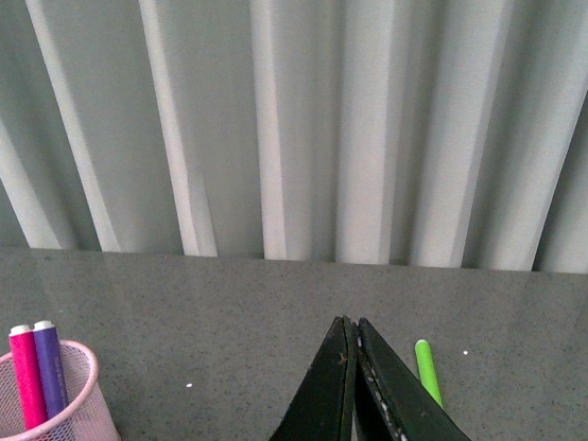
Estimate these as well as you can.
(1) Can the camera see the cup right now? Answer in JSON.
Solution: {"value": true}
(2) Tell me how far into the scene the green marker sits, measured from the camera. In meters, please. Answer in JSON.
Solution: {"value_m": 0.411}
